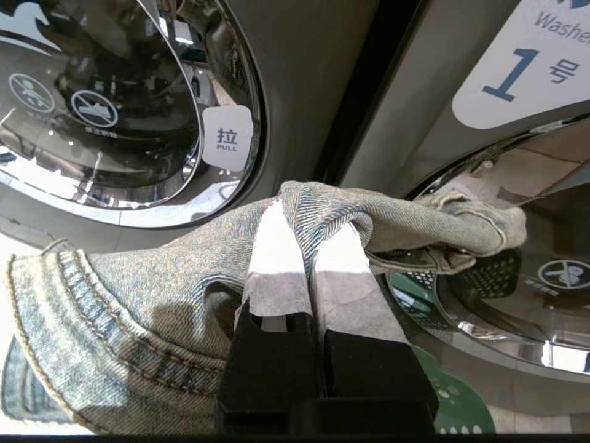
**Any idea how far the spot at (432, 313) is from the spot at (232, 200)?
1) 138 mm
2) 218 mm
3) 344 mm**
3

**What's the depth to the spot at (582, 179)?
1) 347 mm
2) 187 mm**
1

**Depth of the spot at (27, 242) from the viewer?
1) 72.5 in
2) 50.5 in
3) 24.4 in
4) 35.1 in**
4

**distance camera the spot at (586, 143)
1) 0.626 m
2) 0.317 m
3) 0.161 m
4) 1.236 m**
2

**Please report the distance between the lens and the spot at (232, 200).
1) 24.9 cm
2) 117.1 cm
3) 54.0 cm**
3

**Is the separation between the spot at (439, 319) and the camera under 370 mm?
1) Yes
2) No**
2

